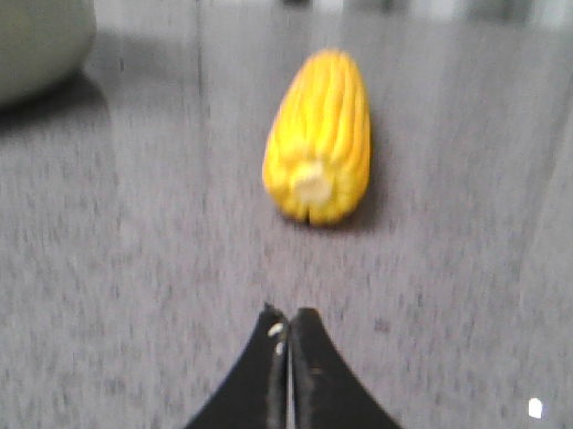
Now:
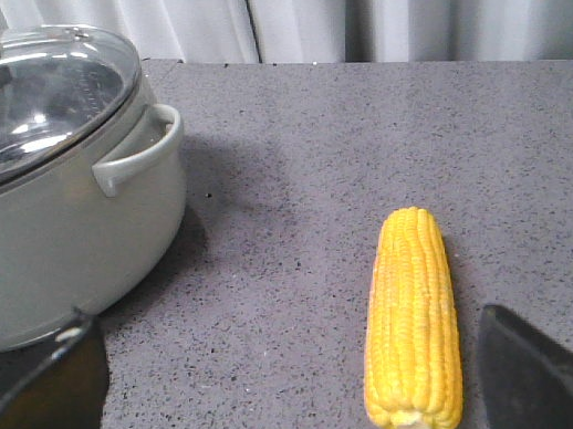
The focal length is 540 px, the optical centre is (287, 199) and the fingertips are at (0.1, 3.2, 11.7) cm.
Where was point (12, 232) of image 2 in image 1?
out of view
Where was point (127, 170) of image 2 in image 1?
out of view
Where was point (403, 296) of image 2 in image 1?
[316, 88]
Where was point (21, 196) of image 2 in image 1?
out of view
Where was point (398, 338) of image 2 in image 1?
[307, 108]
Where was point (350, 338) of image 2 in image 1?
[254, 159]
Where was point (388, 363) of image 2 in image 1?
[294, 126]
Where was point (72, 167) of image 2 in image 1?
out of view
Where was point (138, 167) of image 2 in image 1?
out of view
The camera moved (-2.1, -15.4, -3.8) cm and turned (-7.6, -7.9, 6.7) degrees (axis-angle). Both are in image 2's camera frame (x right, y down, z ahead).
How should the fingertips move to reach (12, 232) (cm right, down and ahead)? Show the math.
In image 1: out of view, so can't triangulate
Depth by eye ≈ 30.8 cm
Right of the camera ≈ -15.5 cm
Down from the camera ≈ 1.9 cm
Offset = (right, down, depth) - fingertips = (-15.5, 1.9, 30.8) - (0.1, 3.2, 11.7) = (-15.6, -1.3, 19.1) cm
Between the fingers? no
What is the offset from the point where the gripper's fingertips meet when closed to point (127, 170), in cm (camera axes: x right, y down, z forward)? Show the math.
In image 1: out of view, so can't triangulate
Depth by eye ≈ 32.7 cm
Right of the camera = (x - centre x) · depth / focal length = (127 - 287) · 32.7 / 540 = -9.7 cm
Down from the camera = (y - centre y) · depth / focal length = (170 - 199) · 32.7 / 540 = -1.8 cm
Offset = (right, down, depth) - fingertips = (-9.7, -1.8, 32.7) - (0.1, 3.2, 11.7) = (-9.8, -5.0, 21.0) cm
Between the fingers? no
